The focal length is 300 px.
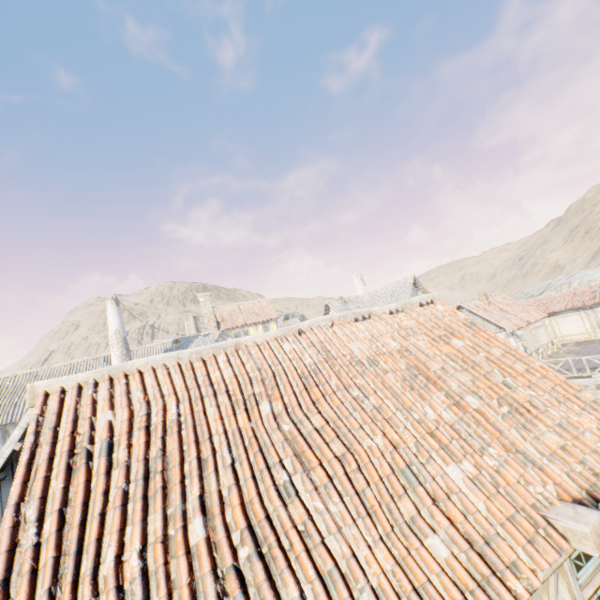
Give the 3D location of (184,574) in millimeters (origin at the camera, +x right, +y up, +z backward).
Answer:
(-1002, -2373, -2596)

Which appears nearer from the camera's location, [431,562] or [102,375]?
[431,562]

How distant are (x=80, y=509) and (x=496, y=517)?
14.1ft

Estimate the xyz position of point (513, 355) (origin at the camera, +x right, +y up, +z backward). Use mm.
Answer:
(4032, -1055, -5672)

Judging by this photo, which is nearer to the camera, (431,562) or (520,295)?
(431,562)

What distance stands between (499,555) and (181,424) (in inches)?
147

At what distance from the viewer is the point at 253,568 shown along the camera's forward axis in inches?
106

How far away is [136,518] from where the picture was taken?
292 centimetres

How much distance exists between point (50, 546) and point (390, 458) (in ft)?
11.6

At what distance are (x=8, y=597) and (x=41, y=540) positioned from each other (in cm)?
39

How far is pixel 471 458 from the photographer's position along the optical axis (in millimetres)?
3801

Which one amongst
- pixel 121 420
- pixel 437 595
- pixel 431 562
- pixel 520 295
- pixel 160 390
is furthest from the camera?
pixel 520 295

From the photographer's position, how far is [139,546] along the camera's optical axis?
2.73 m

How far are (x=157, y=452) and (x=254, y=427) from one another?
1.15 metres

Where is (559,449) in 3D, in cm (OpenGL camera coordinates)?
(342, -198, -396)

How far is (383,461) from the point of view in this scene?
142 inches

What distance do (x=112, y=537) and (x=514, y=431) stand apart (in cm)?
497

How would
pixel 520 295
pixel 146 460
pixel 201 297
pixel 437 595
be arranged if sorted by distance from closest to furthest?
pixel 437 595
pixel 146 460
pixel 201 297
pixel 520 295

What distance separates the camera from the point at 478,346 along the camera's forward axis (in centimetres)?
588

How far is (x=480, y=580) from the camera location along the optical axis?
2768 millimetres

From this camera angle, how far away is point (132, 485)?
322cm

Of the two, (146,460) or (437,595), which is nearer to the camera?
(437,595)

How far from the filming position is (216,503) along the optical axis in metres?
3.10
